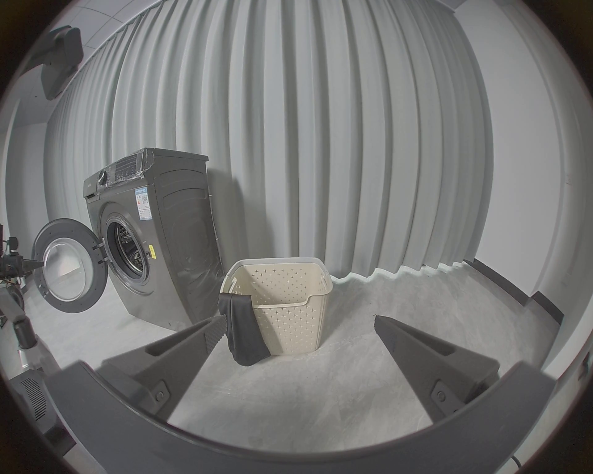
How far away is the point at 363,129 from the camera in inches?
32.48

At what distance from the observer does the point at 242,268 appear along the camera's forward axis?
0.69 m

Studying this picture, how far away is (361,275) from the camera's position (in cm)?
112.4

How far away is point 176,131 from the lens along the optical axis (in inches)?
32.13

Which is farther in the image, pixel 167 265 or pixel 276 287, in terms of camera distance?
pixel 276 287

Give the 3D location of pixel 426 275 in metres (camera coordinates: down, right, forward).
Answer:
(0.323, 1.065, 1.090)

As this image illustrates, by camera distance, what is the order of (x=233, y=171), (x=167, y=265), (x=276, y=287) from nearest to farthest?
(x=167, y=265) < (x=276, y=287) < (x=233, y=171)

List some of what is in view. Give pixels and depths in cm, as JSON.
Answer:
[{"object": "garment", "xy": [244, 330], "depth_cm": 45.4}, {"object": "basket", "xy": [283, 297], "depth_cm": 77.1}]

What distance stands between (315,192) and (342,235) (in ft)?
1.08

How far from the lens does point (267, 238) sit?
109.0 centimetres

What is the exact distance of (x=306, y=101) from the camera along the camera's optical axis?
2.395 feet

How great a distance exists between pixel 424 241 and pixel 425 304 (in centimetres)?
47.2

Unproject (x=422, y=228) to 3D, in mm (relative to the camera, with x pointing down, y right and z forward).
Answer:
(-52, 913, 988)

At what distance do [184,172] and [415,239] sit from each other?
58.13 inches

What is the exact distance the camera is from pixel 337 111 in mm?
775

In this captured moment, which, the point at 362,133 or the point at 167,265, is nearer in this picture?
the point at 167,265

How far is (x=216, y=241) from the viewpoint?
87.3 cm

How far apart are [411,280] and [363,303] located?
0.50 metres
